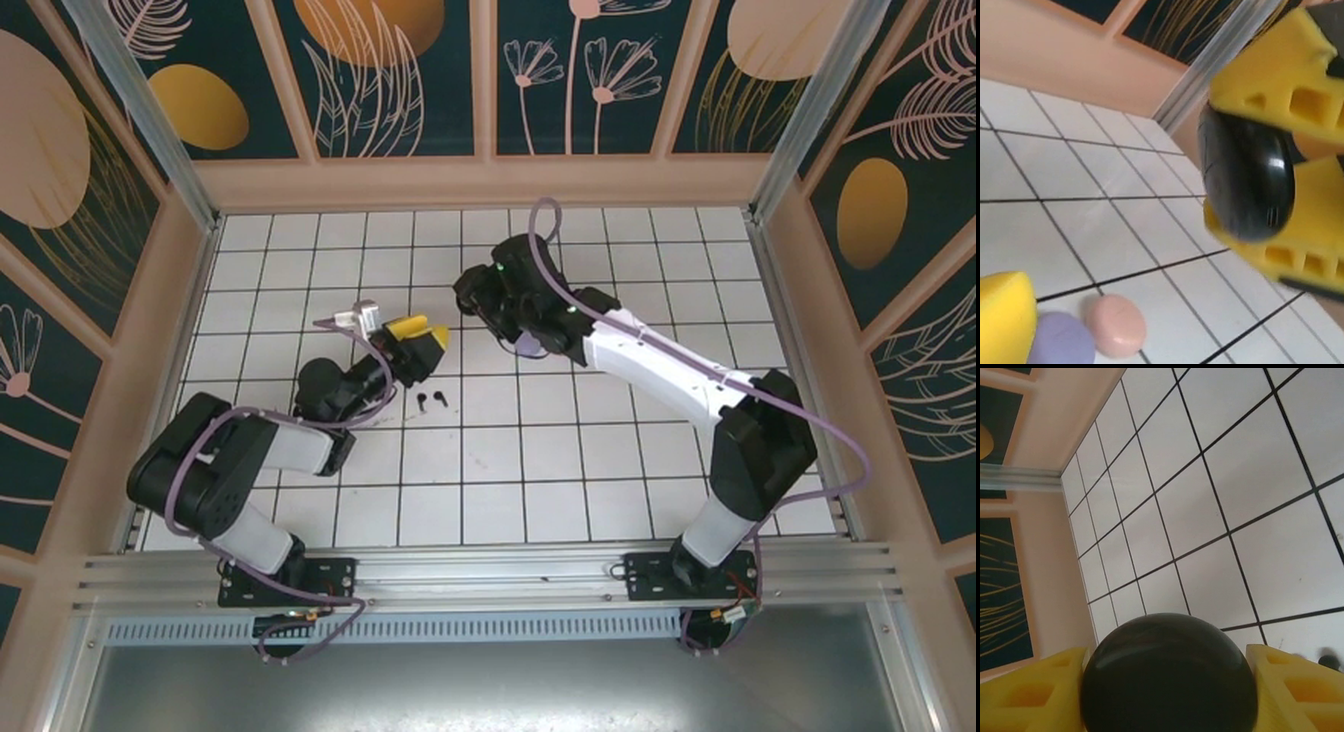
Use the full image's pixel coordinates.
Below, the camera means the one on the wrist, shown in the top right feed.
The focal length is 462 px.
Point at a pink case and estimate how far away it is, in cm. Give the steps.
Pixel: (1116, 323)
Endpoints: (1104, 297), (1130, 356)
Size in the image = √((1130 − 1104)² + (356 − 297)²) = 64 px
Real size ≈ 4.6 cm
Distance from the camera = focal length × real size ÷ size in the image = 462 × 4.6 ÷ 64 = 33.2 cm
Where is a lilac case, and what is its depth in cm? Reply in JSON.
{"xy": [1062, 348], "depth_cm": 29.1}
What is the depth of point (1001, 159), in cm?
44.2
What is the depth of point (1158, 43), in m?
0.774
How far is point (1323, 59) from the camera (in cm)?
11.5
